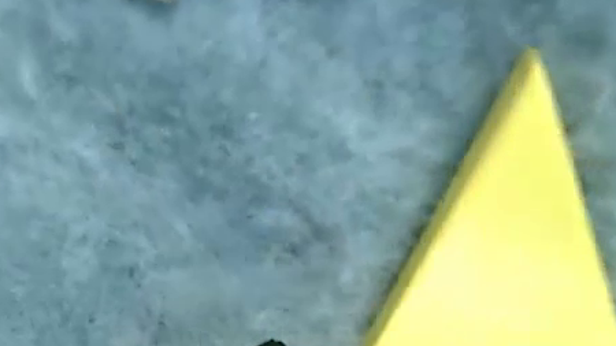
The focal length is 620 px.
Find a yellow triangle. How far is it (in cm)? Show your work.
Position in the image: (494, 331)
Edge pixels: (372, 327), (601, 263)
Size in pixels = sqrt((601 - 372)^2 + (327 - 263)^2) = 238 px
Real size: about 4.5 cm
Distance from the camera = focal length * real size / size in pixels = 620 * 4.5 / 238 = 11.7 cm
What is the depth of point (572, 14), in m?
0.090
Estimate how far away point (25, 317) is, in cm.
15.0
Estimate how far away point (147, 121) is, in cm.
11.4
